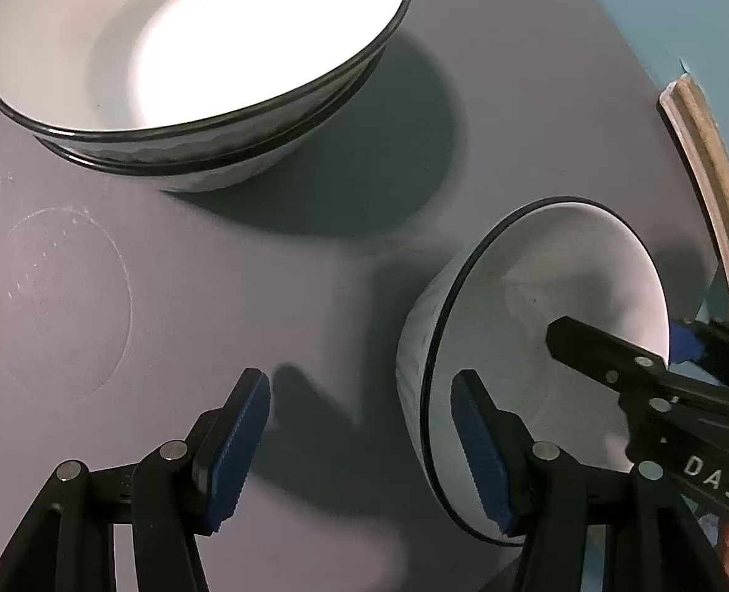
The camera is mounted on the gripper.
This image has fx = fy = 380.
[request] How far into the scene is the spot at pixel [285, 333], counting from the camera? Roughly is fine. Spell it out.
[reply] thirteen centimetres
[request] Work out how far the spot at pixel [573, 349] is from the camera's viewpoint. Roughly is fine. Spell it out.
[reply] thirteen centimetres
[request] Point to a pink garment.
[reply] pink garment not found
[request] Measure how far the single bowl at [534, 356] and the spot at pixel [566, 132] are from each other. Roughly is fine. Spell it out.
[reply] twelve centimetres
